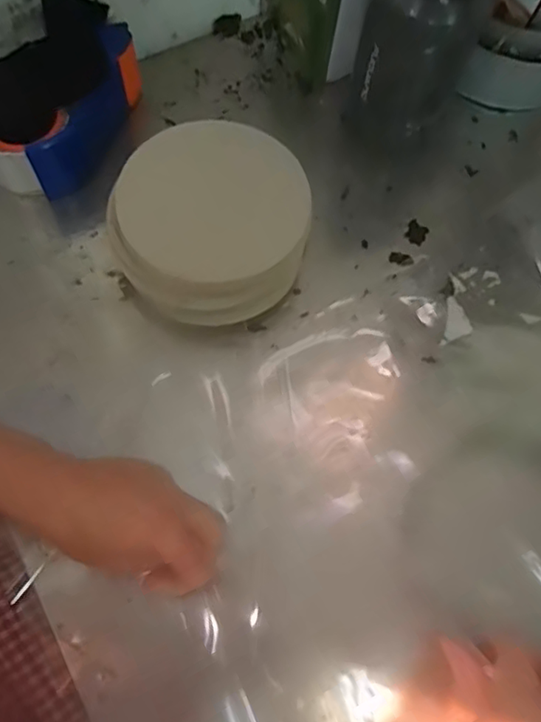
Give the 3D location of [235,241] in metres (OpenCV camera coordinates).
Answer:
(-0.028, -0.090, 0.450)

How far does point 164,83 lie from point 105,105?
0.239ft

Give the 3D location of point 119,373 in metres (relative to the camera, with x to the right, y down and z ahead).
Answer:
(-0.119, 0.010, 0.453)

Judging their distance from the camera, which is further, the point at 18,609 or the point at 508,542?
the point at 508,542

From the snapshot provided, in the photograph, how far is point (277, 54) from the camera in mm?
593

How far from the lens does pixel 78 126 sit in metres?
0.496

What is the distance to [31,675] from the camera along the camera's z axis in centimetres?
38.1

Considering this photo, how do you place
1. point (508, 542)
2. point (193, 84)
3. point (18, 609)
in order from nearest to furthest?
1. point (18, 609)
2. point (508, 542)
3. point (193, 84)

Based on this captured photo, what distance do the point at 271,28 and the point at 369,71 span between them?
0.160 meters

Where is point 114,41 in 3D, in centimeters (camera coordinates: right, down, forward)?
(-13.0, -26.3, 49.7)

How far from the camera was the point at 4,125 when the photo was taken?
471 mm

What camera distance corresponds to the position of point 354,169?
0.545 meters

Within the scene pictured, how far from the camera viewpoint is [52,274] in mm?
476

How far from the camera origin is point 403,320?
0.481 m

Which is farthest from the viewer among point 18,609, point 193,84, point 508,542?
point 193,84

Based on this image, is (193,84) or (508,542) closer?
(508,542)

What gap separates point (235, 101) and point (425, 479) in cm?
38.7

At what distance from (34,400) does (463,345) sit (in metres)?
0.341

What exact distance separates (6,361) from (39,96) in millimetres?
216

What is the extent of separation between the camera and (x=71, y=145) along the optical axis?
1.636 ft

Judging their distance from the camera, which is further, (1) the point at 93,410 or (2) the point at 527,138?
(2) the point at 527,138

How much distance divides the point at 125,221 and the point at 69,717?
36.2 cm

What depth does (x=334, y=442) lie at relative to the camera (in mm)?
470
